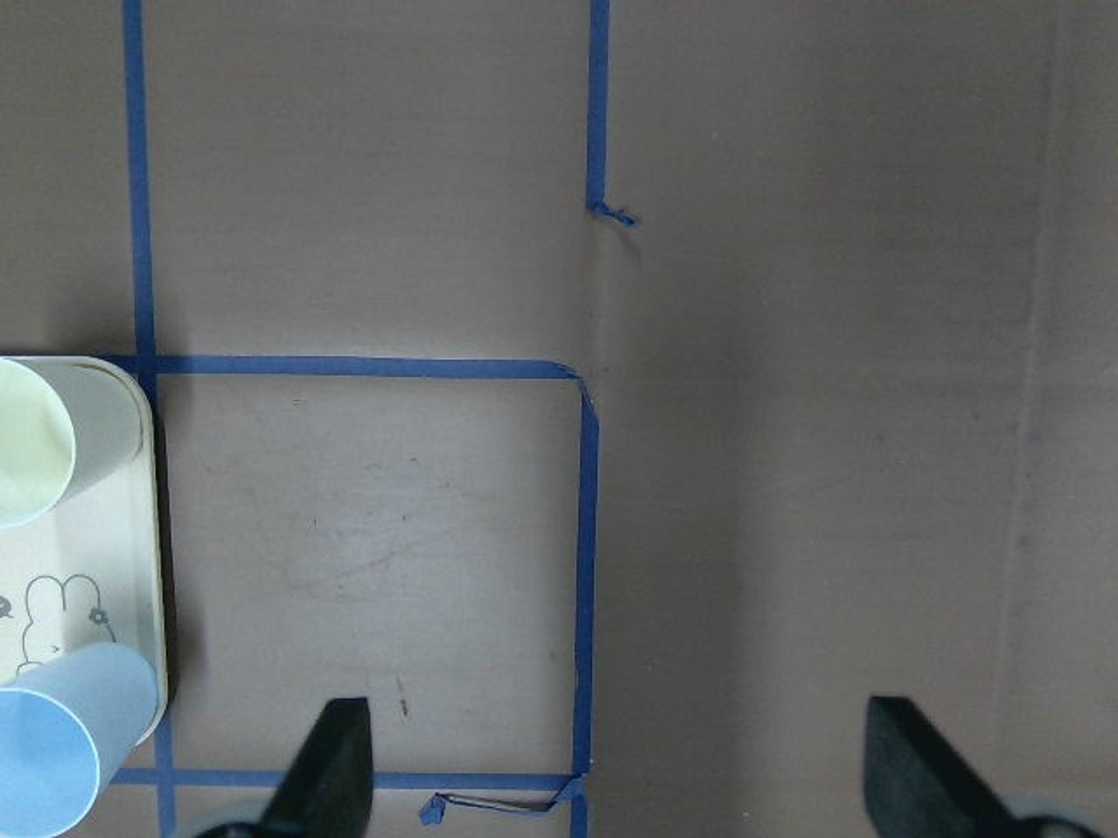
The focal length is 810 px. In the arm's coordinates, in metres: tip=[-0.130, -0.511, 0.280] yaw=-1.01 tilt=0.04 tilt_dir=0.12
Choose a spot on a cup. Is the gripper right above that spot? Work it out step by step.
Cup: pixel (72, 432)
Going straight down, the gripper lands at: (582, 485)
Error right in the picture ~ -0.227 m
Error up in the picture ~ 0.042 m
Picture right, in the arm's axes = (cos(yaw), sin(yaw)) = (cos(-1.01), sin(-1.01)) = (0.532, -0.847)
Picture up, in the arm's axes = (-sin(yaw), cos(yaw)) = (0.847, 0.532)
Move = error right * picture right + error up * picture up = -0.227 * (0.532, -0.847) + 0.042 * (0.847, 0.532) = (-0.085, 0.215) m
New position = tip + move = (-0.130, -0.511) + (-0.085, 0.215) = (-0.215, -0.296) m
Distance to move = sqrt((-0.085)**2 + 0.215**2) = 0.231 m
Lined up (within 0.02 m)? 0.231 >= 0.02, so no
